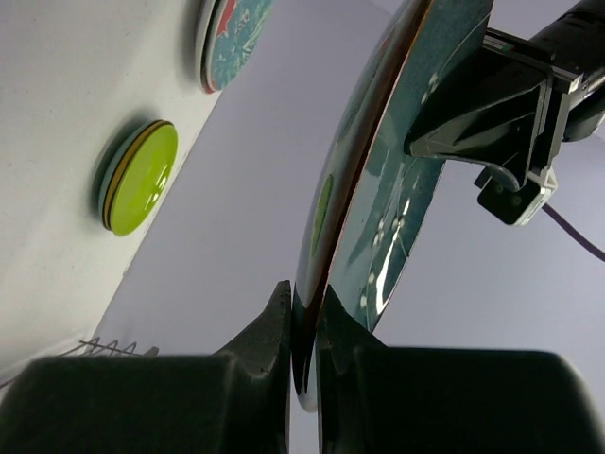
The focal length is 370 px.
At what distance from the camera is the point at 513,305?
74.7 cm

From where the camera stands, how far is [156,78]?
16.64 inches

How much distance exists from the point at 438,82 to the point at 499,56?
0.047 m

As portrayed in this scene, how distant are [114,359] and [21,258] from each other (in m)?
0.384

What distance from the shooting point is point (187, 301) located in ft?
2.196

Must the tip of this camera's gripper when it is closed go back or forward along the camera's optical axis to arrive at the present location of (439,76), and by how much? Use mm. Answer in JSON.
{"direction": "forward", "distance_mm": 51}

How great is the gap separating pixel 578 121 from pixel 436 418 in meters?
0.355

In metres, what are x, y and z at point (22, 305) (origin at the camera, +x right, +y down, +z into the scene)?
(-0.287, 0.077, 0.371)

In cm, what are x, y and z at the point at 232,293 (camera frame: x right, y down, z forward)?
(-13.8, 11.7, 68.3)

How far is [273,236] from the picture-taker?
27.68 inches

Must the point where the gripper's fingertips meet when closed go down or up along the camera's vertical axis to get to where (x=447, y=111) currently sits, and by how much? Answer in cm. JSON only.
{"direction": "up", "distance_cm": 9.0}

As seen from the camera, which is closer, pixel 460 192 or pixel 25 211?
pixel 25 211

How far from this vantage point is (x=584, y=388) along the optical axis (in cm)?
3.3

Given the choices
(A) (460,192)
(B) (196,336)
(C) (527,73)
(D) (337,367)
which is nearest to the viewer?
(D) (337,367)

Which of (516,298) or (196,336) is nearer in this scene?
(196,336)

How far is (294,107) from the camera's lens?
2.385ft

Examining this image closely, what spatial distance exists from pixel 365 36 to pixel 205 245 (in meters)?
0.531

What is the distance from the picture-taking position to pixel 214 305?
677mm

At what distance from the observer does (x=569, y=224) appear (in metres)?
0.752

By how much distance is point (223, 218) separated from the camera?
27.15 inches

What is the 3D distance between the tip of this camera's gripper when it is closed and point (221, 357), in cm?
10.9

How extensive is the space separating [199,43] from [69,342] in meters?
0.462

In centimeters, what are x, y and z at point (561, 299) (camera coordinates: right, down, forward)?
(53.0, 14.5, 76.4)

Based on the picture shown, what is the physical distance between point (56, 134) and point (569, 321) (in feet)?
3.024

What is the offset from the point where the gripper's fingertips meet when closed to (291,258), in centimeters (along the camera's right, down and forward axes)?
(-2.7, 3.1, 55.7)

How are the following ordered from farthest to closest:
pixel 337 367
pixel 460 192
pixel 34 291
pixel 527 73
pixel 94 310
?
pixel 460 192 → pixel 94 310 → pixel 34 291 → pixel 527 73 → pixel 337 367

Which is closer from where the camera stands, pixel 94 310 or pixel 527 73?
pixel 527 73
